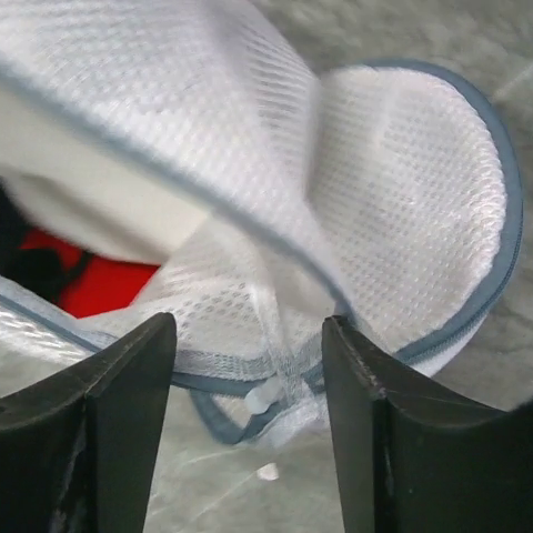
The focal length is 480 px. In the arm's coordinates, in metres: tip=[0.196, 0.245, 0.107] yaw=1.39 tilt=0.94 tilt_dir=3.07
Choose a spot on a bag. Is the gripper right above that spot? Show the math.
Bag: at (171, 106)
Going straight down, the gripper lands at: (252, 323)
Gap right in the picture ≈ -0.020 m
Gap up in the picture ≈ 0.063 m
Picture right, in the arm's axes = (cos(yaw), sin(yaw)) = (cos(1.39), sin(1.39)) = (0.180, 0.984)
Picture up, in the arm's axes = (-sin(yaw), cos(yaw)) = (-0.984, 0.180)
Move = gap right · picture right + gap up · picture up = -0.020 · (0.180, 0.984) + 0.063 · (-0.984, 0.180) = (-0.066, -0.008) m
New position = tip + move = (0.196, 0.245) + (-0.066, -0.008) = (0.130, 0.237) m
Length of the move = √((-0.066)² + (-0.008)²) = 0.066 m
Lined up (within 0.02 m)? 0.066 ≥ 0.02, so no
